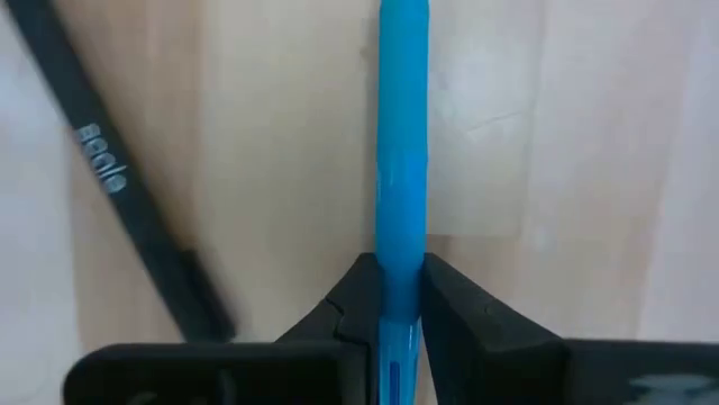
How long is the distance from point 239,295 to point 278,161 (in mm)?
40

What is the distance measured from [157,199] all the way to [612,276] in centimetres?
13.4

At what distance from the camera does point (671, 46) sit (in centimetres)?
9.9

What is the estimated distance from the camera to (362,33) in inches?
3.67

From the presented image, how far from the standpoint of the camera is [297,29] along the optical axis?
0.302ft

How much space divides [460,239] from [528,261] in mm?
22

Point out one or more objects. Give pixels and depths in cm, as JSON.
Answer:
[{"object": "smooth blue pen", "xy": [401, 146], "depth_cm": 8.6}]

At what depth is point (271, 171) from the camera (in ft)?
0.321

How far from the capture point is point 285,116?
96 mm

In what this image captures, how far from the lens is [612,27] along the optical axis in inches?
3.82

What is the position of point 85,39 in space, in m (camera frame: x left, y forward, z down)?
(0.068, 0.089, -0.041)

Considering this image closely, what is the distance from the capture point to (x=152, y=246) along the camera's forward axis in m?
0.096

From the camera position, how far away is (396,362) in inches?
3.53

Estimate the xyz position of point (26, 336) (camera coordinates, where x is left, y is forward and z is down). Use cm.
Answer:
(9.4, 10.2, 3.7)
